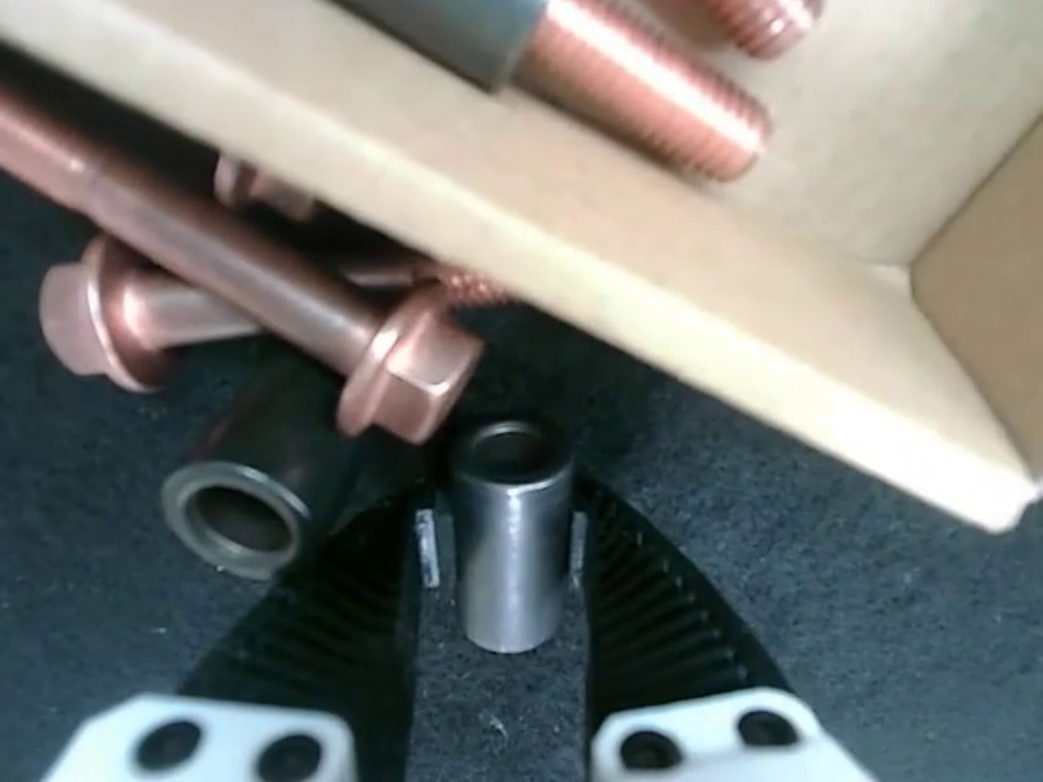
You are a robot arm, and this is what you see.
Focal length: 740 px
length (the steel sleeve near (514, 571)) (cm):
4.0
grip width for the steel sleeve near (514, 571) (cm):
2.0
